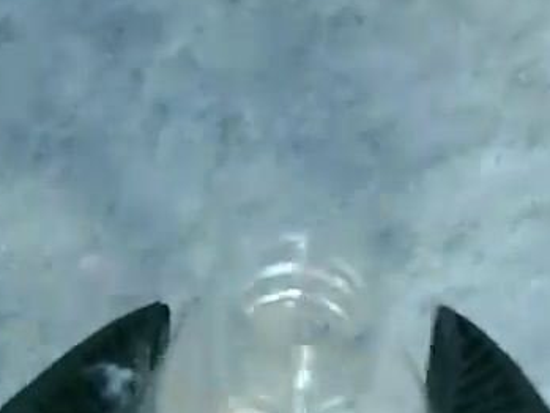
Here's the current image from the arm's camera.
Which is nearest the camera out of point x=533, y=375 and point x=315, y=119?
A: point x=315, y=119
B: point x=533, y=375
A
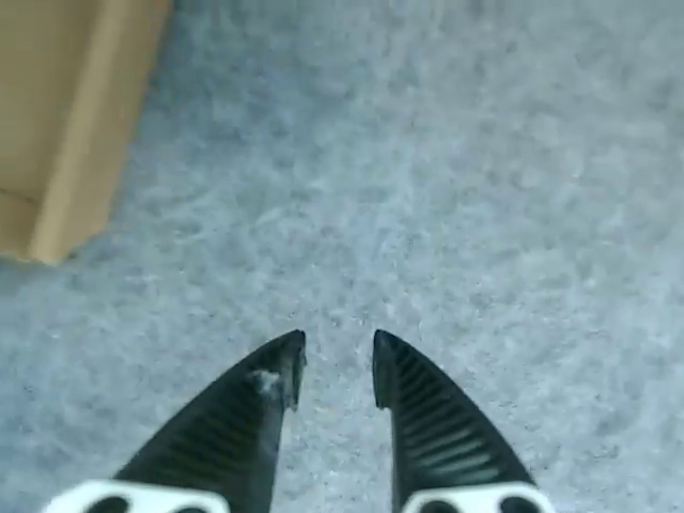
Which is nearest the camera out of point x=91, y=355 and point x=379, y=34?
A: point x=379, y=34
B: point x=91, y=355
A
